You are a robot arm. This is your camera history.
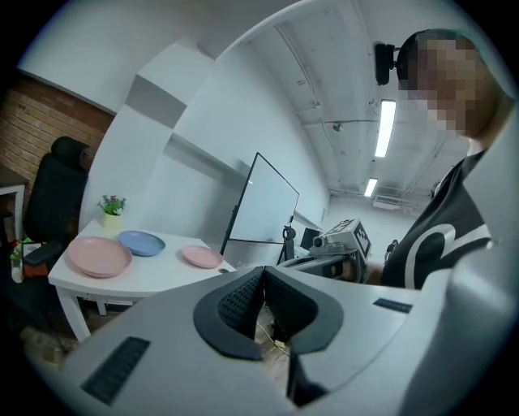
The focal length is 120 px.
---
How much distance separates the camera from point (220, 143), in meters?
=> Close to 1.05 metres.
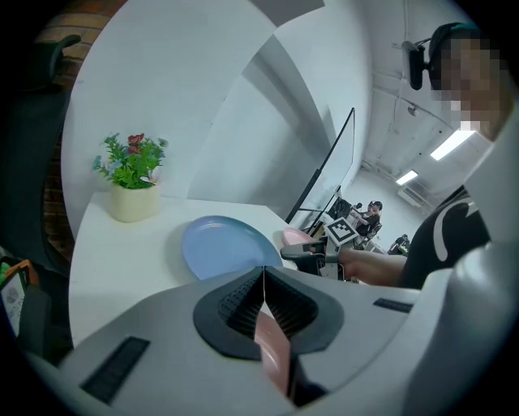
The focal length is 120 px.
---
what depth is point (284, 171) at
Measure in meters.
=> It's about 1.06 metres away.
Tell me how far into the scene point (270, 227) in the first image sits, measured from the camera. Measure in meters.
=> 1.62 metres or so.
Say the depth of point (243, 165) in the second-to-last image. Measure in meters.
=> 1.30 metres.
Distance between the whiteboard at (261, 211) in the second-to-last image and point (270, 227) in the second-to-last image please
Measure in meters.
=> approx 0.33 metres
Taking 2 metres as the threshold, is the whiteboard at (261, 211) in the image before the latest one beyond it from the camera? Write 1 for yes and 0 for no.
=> 0
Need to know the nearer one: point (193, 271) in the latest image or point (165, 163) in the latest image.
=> Pretty sure it's point (193, 271) in the latest image.
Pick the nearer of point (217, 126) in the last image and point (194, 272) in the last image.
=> Point (194, 272) in the last image, I think.
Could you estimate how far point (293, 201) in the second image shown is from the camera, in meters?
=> Estimated at 1.58 metres.
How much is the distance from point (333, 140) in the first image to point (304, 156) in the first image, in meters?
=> Best guess: 0.94 metres.
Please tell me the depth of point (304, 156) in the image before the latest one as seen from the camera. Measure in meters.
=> It's 2.50 metres away.
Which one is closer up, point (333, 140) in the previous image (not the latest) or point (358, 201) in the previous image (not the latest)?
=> Pretty sure it's point (333, 140) in the previous image (not the latest).
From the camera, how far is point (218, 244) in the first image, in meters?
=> Estimated at 1.39 metres.
